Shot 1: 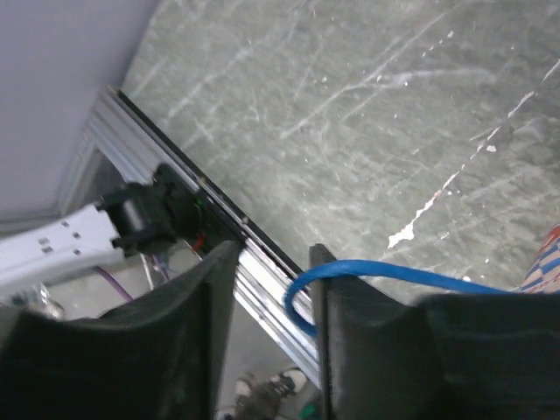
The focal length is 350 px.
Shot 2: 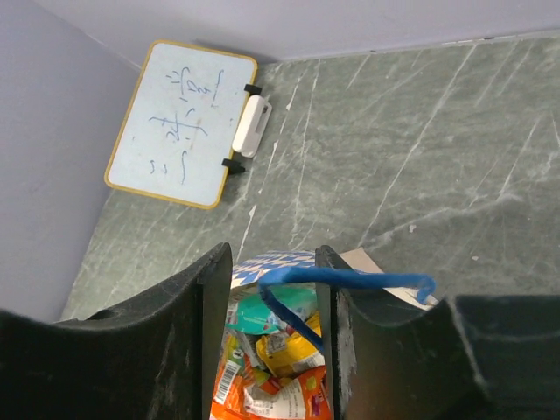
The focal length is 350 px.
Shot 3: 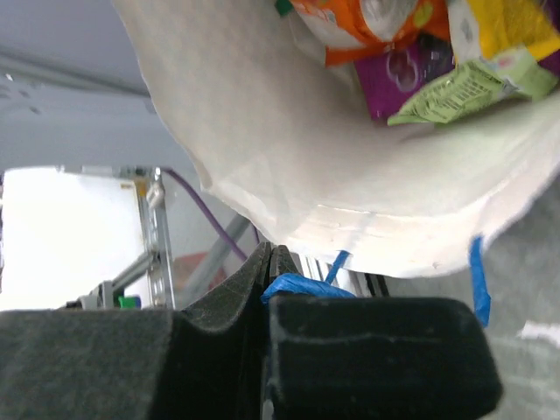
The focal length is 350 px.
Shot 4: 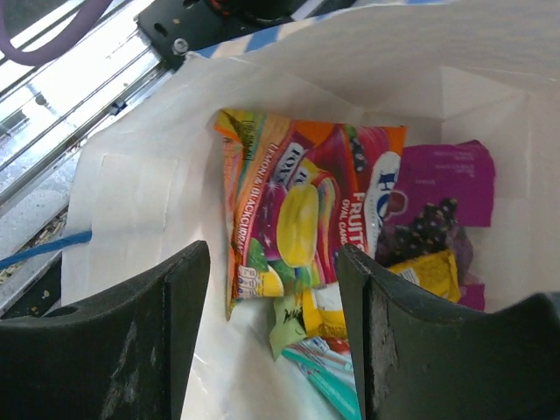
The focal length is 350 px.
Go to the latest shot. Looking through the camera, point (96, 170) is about 145 mm away.
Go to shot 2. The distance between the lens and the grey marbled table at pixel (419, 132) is 448 mm.
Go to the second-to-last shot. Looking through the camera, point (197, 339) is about 38 mm away.
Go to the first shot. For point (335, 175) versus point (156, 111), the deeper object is point (156, 111).
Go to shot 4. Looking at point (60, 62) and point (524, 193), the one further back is point (524, 193).
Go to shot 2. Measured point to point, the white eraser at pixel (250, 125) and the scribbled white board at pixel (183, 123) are 129 mm apart.
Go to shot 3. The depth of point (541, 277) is 270 mm.
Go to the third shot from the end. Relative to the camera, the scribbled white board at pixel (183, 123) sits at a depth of 619 mm.
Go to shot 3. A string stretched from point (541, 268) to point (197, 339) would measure 317 mm.
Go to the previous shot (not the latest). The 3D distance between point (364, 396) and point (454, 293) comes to 330 mm.
